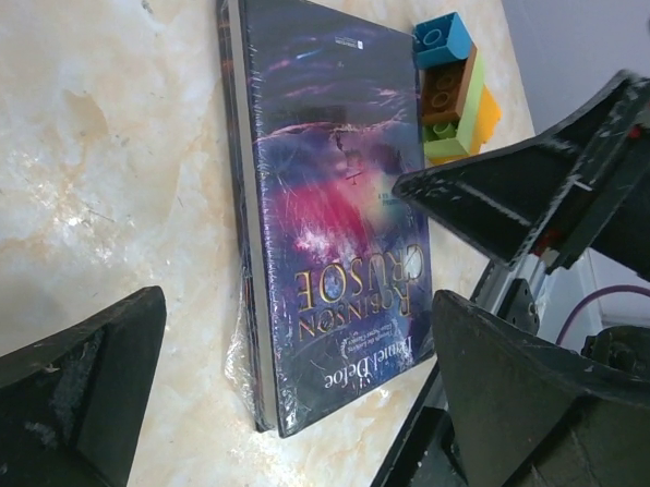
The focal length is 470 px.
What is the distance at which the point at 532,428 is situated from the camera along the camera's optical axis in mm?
87

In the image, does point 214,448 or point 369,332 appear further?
point 369,332

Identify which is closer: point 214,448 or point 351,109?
point 214,448

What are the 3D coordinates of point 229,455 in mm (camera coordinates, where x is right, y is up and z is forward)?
(-47, -104, 227)

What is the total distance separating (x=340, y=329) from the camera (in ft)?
0.848

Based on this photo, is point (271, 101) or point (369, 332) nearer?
point (271, 101)

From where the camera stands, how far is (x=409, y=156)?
30.7 cm

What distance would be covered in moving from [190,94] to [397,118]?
0.137 m

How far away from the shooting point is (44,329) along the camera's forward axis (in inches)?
6.48

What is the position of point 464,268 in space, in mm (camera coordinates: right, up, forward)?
(118, -21, 410)

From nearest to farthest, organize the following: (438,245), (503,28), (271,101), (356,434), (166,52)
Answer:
(166,52)
(271,101)
(356,434)
(438,245)
(503,28)

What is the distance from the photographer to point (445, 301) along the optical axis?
13.7 centimetres

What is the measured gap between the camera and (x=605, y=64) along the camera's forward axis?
52.0cm

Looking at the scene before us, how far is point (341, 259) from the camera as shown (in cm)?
25.8

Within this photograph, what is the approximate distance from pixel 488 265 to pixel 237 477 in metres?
0.309

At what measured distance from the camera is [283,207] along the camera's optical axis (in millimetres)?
227

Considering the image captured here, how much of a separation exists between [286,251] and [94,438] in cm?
14.1

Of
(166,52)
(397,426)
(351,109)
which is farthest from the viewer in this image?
(397,426)

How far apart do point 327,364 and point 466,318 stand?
142 mm

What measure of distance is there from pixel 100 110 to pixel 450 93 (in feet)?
0.830

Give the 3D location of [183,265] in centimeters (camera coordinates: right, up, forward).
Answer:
(-6.3, -1.0, 20.8)

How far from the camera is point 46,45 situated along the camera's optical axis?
16.5cm

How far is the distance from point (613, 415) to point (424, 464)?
0.330 m
